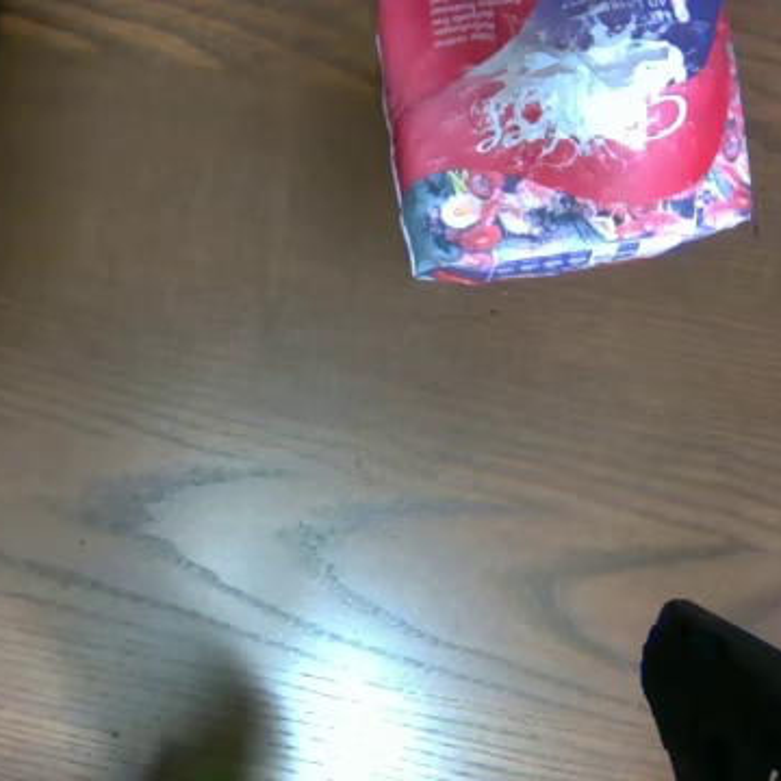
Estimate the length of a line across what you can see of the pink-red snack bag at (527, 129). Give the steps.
Actual span ≈ 13.3 cm
Edge pixels: (393, 146), (740, 104)
Span in the image = √((740 − 393)² + (146 − 104)²) = 350 px
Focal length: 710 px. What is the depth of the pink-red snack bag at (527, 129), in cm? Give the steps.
Depth = focal length × actual span ÷ span in the image = 710 × 13.3 ÷ 350 = 27.0 cm
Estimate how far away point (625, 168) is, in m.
0.267
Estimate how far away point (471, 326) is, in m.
0.331
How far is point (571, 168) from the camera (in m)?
0.268
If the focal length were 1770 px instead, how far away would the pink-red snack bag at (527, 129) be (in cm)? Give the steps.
Depth = focal length × actual span ÷ span in the image = 1770 × 13.3 ÷ 350 = 67.3 cm
